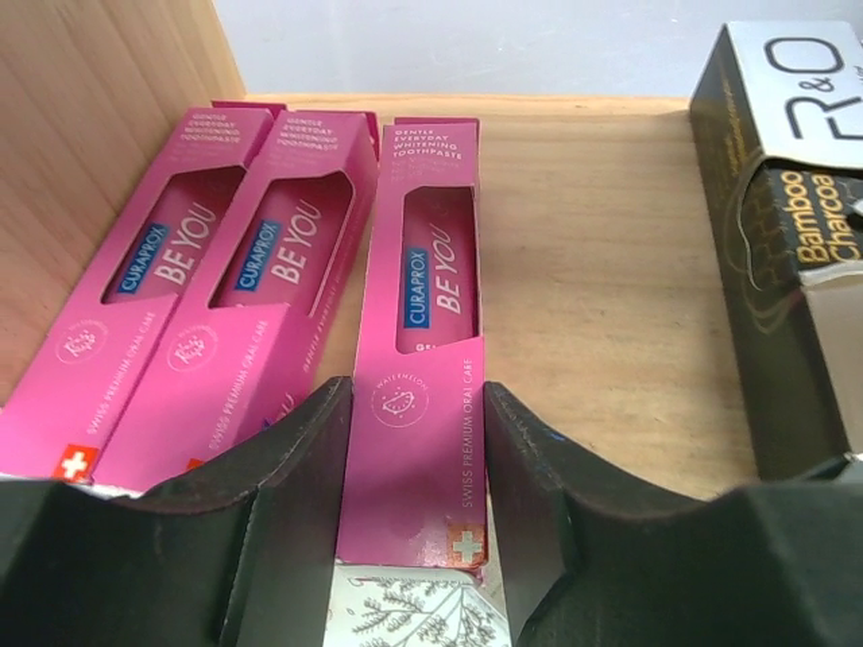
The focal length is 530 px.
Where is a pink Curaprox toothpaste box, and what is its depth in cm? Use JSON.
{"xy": [414, 472], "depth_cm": 13.1}
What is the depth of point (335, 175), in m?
0.208
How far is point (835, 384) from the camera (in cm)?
12.9
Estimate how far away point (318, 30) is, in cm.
39.6
